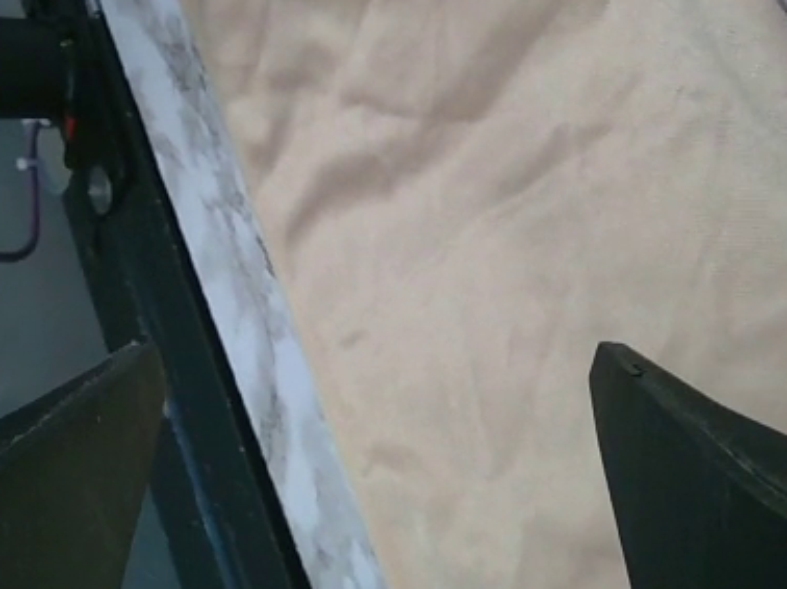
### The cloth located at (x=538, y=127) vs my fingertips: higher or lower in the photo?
higher

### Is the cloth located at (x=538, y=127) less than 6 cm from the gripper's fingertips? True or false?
false

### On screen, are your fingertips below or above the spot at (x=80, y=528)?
above

